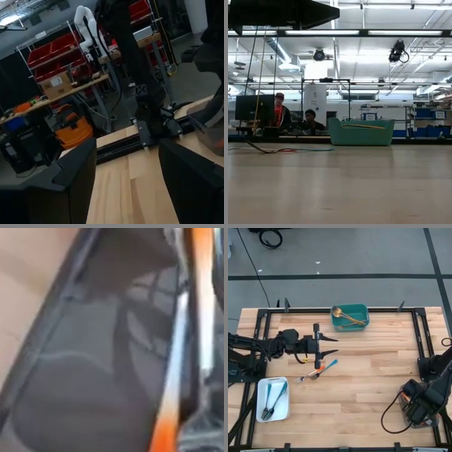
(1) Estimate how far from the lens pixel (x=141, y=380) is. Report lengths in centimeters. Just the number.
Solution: 24.0
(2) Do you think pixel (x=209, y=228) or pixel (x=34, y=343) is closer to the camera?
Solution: pixel (x=209, y=228)
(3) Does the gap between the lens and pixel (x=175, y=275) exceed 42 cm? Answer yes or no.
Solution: no
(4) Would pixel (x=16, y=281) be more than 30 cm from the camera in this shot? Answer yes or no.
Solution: no
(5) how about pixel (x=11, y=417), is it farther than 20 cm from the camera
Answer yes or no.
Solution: yes
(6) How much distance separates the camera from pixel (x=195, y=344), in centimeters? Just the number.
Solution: 23.3
